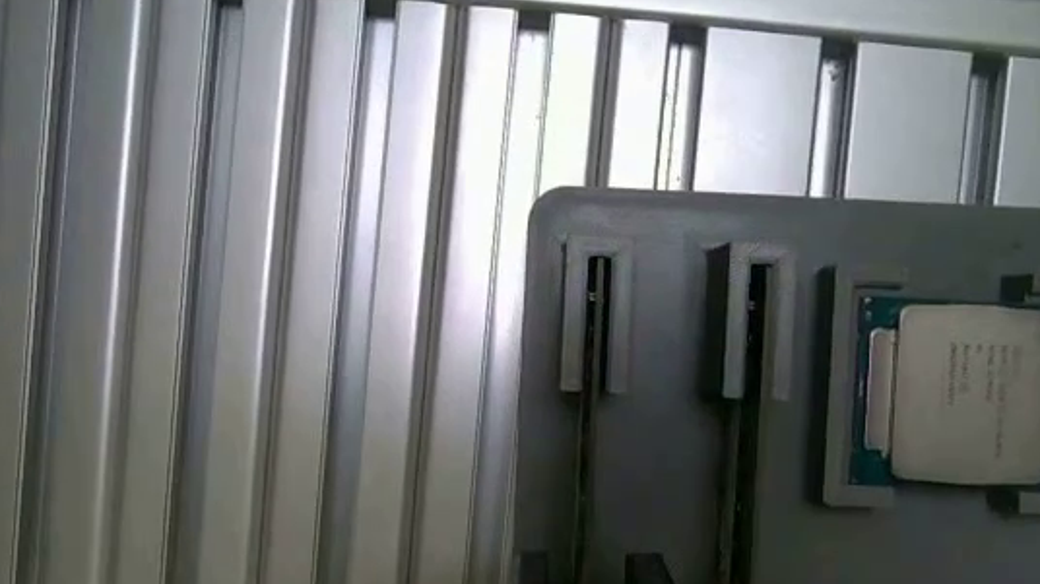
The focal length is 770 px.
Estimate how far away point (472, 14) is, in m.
0.199
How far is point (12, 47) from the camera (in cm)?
19.9
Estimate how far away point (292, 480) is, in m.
0.201
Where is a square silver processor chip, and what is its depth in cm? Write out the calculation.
Location: (975, 365)
Edges: (968, 484), (978, 304)
Apparent size = √((978 − 968)² + (484 − 304)²) = 180 px
Real size ≈ 4.2 cm
Depth = focal length × real size / apparent size = 770 × 4.2 / 180 = 18.0 cm
